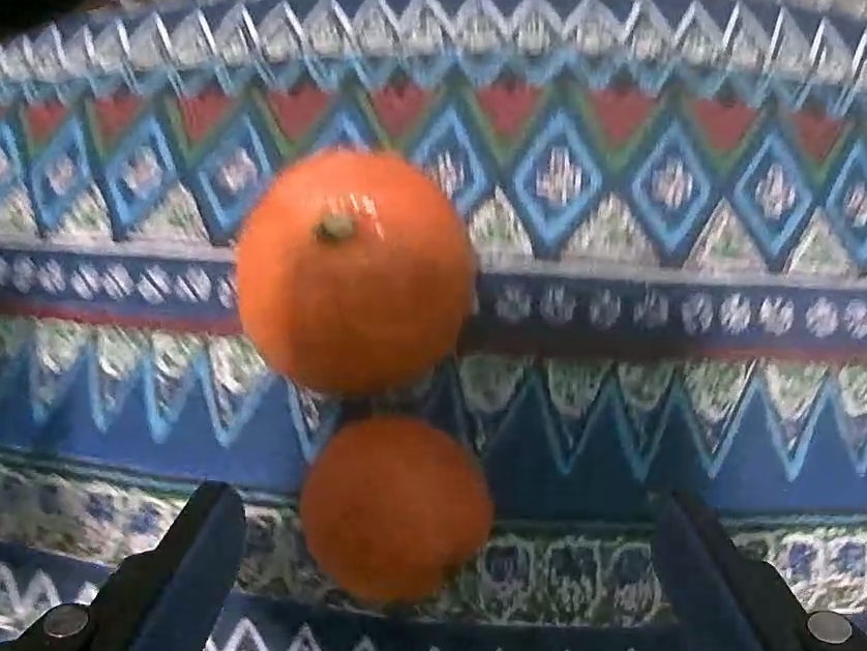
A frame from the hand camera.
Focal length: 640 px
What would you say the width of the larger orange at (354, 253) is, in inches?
2.3
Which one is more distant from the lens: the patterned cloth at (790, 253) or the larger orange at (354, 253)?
patterned cloth
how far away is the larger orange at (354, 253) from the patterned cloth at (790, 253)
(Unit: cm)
14.0
